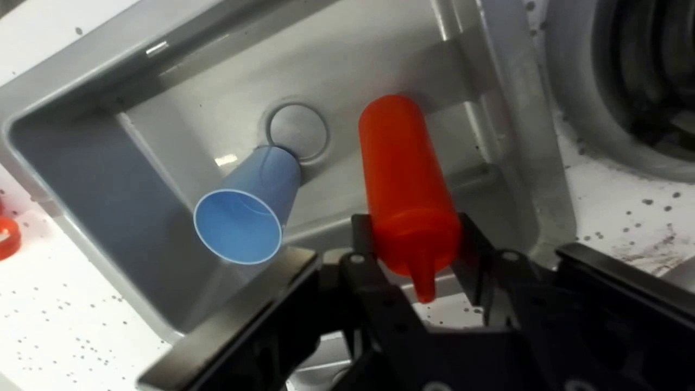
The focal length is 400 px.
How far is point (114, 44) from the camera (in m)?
0.17
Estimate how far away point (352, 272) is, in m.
0.12
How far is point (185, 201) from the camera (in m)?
0.29
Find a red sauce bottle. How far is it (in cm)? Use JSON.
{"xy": [399, 158], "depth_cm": 17.2}
